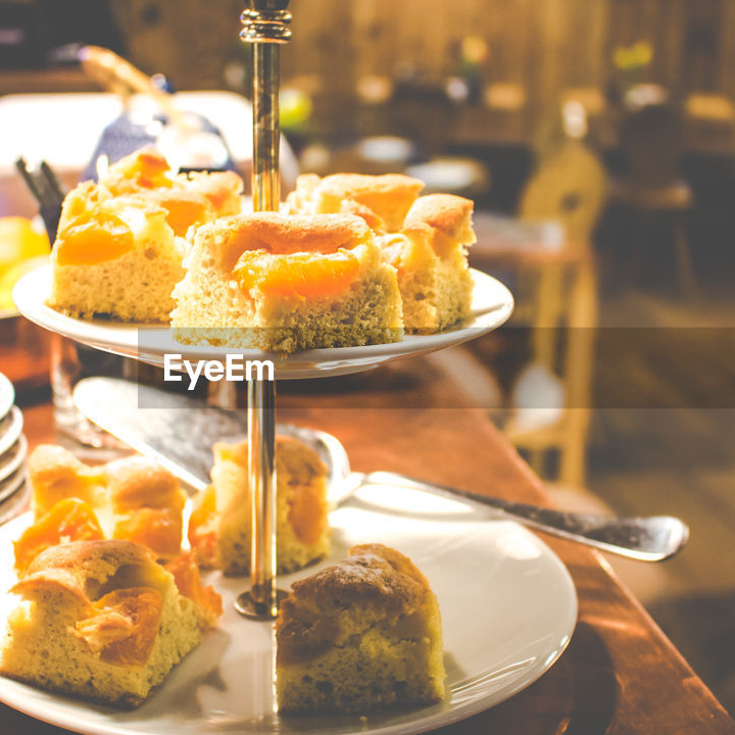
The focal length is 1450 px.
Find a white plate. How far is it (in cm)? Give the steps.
Position in the image: (287, 363)
Opposite edges: (16, 305), (495, 329)
Size in the image = √((495 - 16)² + (329 - 305)²) = 480 px
Actual size ≈ 17.3 cm
Depth = focal length · actual size / size in the image = 1450 · 17.3 / 480 = 52.3 cm
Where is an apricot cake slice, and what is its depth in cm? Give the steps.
Position in the image: (286, 285)
Opposite edges: (179, 285), (395, 285)
Size in the image = 395 - 179 = 216 px
Actual size ≈ 7.9 cm
Depth = focal length · actual size / size in the image = 1450 · 7.9 / 216 = 53.0 cm
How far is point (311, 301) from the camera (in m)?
0.52
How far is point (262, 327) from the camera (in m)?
0.52
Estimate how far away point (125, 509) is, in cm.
62.7
